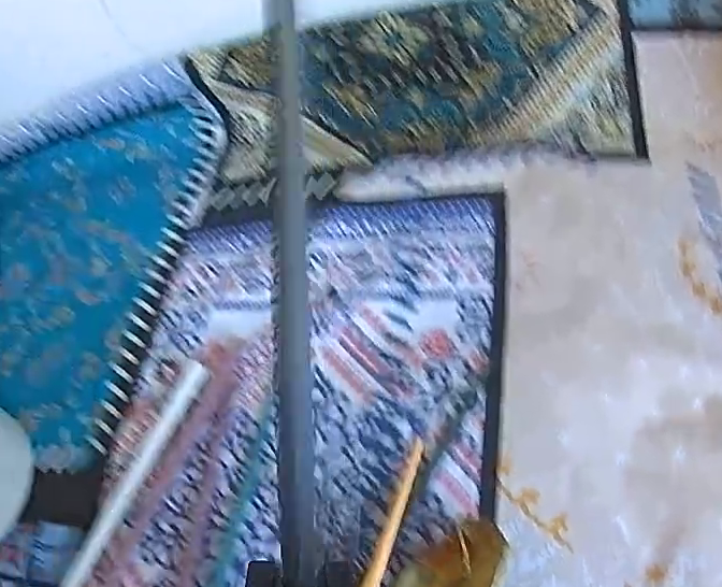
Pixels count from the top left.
The white chopstick near (95, 545) lies at roughly 25.3 centimetres from the camera.
The picture puts the surface at (211, 537) at a depth of 24.6 centimetres.
The picture puts the light wooden chopstick near (392, 528) at a depth of 22.6 centimetres.
